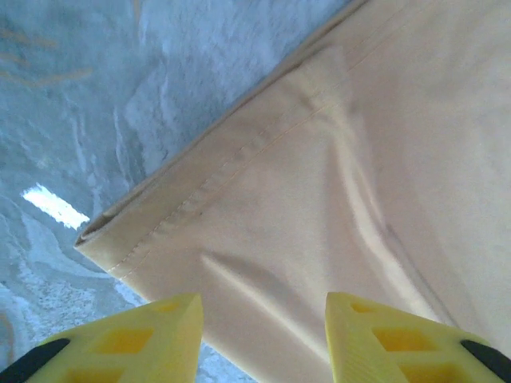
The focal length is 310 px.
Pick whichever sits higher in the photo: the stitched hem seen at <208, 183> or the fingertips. the stitched hem seen at <208, 183>
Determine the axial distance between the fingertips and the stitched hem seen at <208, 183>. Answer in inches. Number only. 1.6
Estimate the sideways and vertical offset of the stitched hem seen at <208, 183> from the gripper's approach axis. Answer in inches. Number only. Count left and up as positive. 0.8, 0.9
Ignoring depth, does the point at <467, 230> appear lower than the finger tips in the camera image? no
